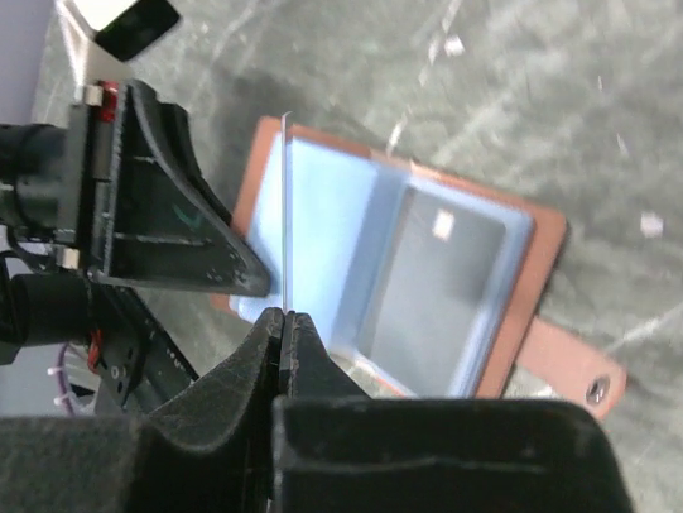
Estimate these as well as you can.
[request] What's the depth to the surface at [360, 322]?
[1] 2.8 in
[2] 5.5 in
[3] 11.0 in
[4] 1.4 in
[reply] [3] 11.0 in
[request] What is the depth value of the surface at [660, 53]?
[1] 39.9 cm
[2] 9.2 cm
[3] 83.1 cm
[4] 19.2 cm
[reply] [4] 19.2 cm
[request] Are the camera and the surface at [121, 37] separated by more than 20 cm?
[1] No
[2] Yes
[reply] [2] Yes
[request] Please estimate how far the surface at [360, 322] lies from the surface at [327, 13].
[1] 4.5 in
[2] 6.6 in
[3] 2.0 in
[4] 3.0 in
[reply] [2] 6.6 in
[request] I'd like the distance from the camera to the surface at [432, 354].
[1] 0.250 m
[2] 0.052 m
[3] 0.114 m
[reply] [1] 0.250 m
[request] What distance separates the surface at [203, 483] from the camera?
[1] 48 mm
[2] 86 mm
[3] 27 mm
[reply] [1] 48 mm
